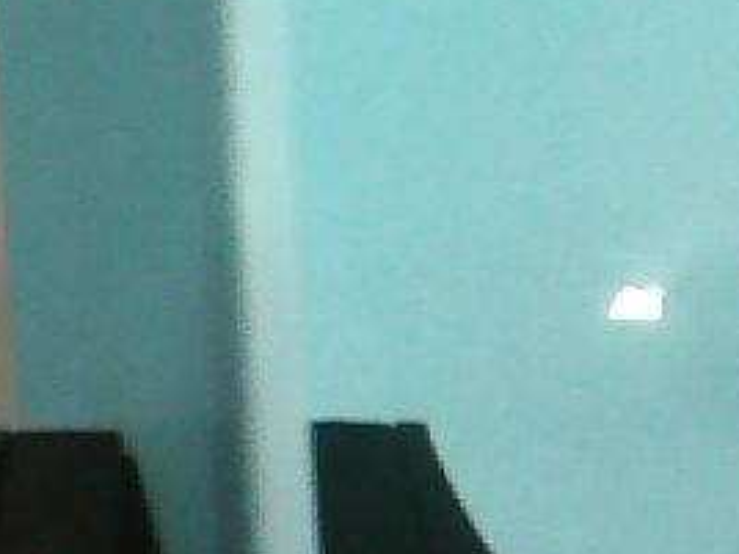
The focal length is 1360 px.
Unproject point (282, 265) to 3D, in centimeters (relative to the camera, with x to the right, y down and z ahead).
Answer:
(-0.6, -0.1, 8.7)

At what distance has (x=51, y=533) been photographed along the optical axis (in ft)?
0.305

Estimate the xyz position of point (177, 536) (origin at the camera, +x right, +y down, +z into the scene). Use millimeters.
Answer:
(-14, 18, 97)

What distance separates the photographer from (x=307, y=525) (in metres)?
0.083

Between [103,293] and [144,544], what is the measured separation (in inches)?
1.19

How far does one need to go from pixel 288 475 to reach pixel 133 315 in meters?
0.035

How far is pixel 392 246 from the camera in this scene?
0.199 m

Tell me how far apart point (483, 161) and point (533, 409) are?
0.037 m

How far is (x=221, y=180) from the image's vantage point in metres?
0.092

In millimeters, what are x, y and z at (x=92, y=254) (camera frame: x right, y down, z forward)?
(-26, -2, 127)

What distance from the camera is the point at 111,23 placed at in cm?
11.5

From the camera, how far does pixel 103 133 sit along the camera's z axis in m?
0.121

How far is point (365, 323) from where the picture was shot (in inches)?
7.74

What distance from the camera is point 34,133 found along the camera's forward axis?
16.0 cm

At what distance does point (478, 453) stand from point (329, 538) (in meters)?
0.111

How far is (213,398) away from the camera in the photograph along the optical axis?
0.092 m
